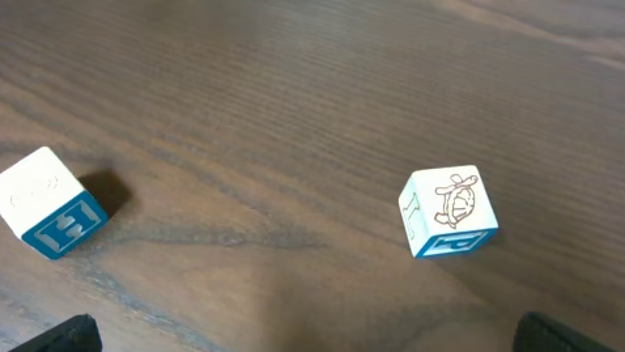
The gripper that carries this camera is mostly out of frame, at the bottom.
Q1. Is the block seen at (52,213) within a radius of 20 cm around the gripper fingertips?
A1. yes

